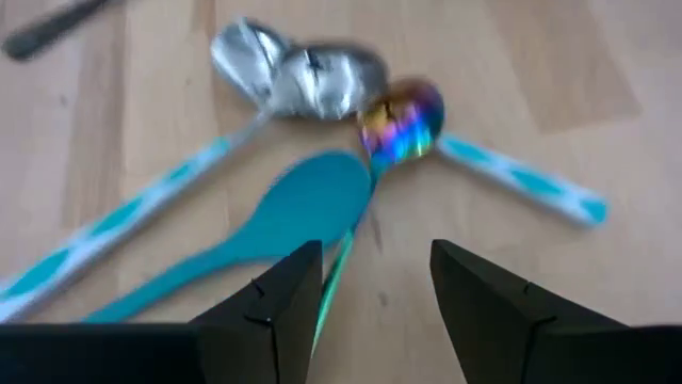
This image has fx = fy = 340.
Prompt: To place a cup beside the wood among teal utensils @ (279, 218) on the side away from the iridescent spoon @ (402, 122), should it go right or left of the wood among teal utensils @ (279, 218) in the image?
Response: left

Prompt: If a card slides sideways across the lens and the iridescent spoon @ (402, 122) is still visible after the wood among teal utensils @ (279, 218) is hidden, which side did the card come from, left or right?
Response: left

